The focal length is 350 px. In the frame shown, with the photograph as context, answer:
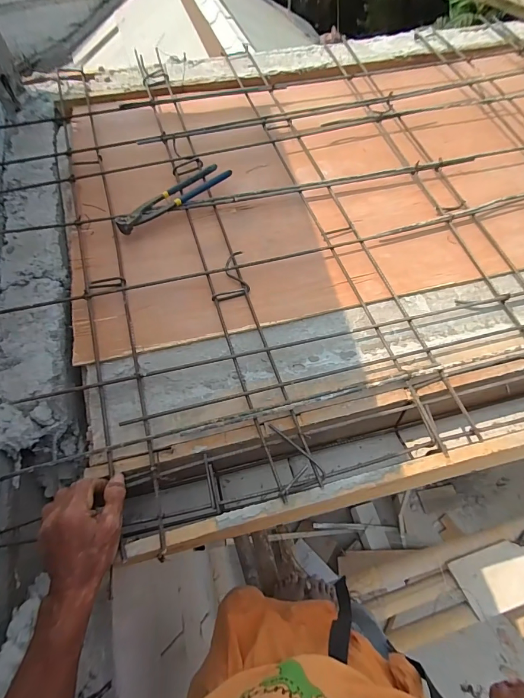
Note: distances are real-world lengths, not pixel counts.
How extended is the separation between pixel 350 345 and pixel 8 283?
1.854 feet

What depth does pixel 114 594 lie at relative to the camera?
48.4cm

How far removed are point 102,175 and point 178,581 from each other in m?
0.91

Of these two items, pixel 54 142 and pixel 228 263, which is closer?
pixel 228 263

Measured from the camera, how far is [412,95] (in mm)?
798

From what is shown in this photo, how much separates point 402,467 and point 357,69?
0.91m

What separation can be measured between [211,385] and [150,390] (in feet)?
0.28

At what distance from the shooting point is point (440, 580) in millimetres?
1207

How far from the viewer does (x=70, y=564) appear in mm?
359

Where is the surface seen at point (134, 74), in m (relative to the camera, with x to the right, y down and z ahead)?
(-0.312, -0.669, 0.862)

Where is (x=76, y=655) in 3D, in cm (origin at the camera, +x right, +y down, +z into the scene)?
(-17.7, 29.2, 33.7)

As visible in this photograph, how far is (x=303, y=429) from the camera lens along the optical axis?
0.47m

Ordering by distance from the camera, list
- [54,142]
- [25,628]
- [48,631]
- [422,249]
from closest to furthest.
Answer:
[48,631]
[25,628]
[422,249]
[54,142]

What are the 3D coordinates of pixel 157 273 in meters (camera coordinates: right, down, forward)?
(-0.170, -0.123, 0.575)

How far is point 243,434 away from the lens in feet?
1.56

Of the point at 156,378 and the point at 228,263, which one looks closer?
the point at 156,378

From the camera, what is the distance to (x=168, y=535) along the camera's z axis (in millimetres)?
413

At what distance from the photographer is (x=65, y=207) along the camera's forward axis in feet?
2.23

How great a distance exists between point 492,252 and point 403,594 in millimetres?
1152

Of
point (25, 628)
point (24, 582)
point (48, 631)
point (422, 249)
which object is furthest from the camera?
point (422, 249)

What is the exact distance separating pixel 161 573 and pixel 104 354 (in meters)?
0.51

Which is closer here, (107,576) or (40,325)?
(107,576)

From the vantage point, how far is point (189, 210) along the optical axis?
0.63m
